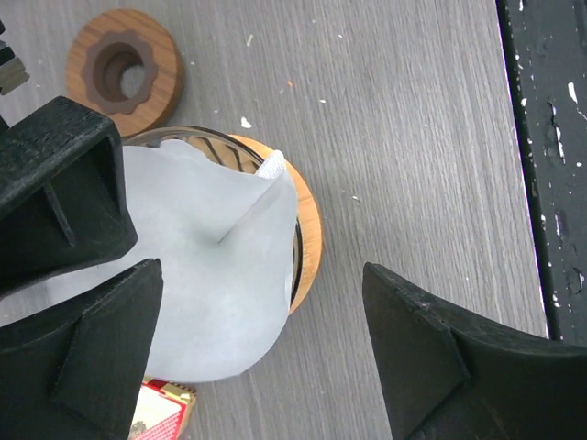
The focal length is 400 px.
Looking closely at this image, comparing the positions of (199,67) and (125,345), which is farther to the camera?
(199,67)

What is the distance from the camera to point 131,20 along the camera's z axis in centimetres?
29.9

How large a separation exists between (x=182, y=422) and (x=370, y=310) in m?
0.258

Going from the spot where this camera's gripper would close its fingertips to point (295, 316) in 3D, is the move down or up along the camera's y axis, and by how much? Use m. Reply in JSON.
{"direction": "down", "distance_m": 0.059}

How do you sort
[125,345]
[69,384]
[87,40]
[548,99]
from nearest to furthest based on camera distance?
1. [69,384]
2. [125,345]
3. [548,99]
4. [87,40]

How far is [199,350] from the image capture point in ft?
0.488

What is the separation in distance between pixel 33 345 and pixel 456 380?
7.9cm

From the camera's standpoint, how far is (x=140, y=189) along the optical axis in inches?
5.81

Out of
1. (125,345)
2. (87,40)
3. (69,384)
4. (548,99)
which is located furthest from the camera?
(87,40)

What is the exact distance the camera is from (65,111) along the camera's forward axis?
103 mm

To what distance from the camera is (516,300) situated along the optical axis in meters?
0.292

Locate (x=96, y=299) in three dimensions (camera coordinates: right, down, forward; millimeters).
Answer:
(-50, 20, 97)

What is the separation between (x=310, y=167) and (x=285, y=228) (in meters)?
0.172

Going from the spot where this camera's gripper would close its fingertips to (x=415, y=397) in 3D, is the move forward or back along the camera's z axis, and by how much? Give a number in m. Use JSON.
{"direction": "back", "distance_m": 0.051}

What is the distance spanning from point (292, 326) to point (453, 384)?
0.249 metres

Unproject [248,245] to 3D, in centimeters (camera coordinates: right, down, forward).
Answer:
(-1.7, 0.9, 14.7)

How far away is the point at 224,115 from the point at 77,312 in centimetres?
25.4

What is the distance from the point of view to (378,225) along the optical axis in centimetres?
30.5

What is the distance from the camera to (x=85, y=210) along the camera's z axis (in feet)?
0.425

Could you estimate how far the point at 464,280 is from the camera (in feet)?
0.974

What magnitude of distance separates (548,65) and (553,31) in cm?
2.2

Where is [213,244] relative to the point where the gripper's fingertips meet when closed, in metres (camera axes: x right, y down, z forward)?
(-0.018, -0.010, 0.000)

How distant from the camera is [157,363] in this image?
0.150 meters

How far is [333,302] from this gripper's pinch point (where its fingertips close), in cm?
17.7

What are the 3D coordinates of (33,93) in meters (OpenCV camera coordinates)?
(-0.239, -0.116, 0.347)

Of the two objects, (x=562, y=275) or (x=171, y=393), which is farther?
(x=171, y=393)

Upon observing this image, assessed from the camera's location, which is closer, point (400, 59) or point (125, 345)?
point (125, 345)
